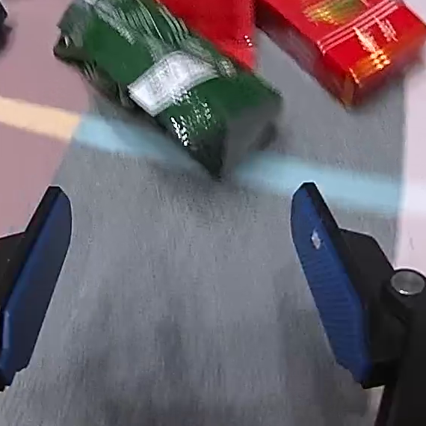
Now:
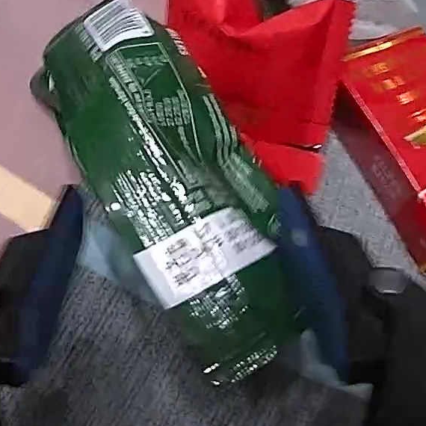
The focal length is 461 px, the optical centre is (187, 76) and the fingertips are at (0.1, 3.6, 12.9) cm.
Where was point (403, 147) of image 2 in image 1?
[305, 25]
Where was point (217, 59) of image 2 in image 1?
out of view
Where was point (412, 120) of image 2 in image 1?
[306, 5]
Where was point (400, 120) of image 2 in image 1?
[298, 8]
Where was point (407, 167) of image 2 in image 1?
[311, 37]
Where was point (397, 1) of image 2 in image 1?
out of view
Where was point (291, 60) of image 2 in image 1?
out of view
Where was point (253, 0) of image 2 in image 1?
out of view
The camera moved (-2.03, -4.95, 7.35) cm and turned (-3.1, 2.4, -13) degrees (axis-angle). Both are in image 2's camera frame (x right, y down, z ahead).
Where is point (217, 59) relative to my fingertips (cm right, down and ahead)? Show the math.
Same point in image 1: out of view, so can't triangulate
Depth ≈ 14.6 cm
Right of the camera = (x − centre x) × depth / focal length = (217 − 187) × 14.6 / 461 = 1.0 cm
Down from the camera = (y − centre y) × depth / focal length = (59 − 76) × 14.6 / 461 = -0.5 cm
From the fingertips = (right, down, depth) − fingertips = (1.0, -0.5, 14.6) − (0.1, 3.6, 12.9) = (0.9, -4.1, 1.7) cm
Would closing now pinch that exact spot? no
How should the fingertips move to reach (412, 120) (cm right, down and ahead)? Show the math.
Same point in image 1: (306, 5)
Lens distortion: large, but it has little effect on this depth
With the camera's turn undone = (306, 5) rotated by (3.1, -2.4, 13) degrees = (302, 7)
Shift in y = 7 − 120 = -113 px
Pixels from centre = 7 − 76 = -69 px
Depth = (focal length × move down − pixels from centre × move ahead) / shift = (461 × (-4.95) − (-69) × 7.35) / (-113) = (-2281.95 − (-507.15)) / (-113) = -1774.8 / (-113) = 15.7 cm
Right of the camera ≈ 8.4 cm
Down from the camera ≈ 1.6 cm
From the fingertips = (right, down, depth) − fingertips = (8.4, 1.6, 15.7) − (0.1, 3.6, 12.9) = (8.3, -2.0, 2.8) cm
Would closing now pinch that exact spot? no
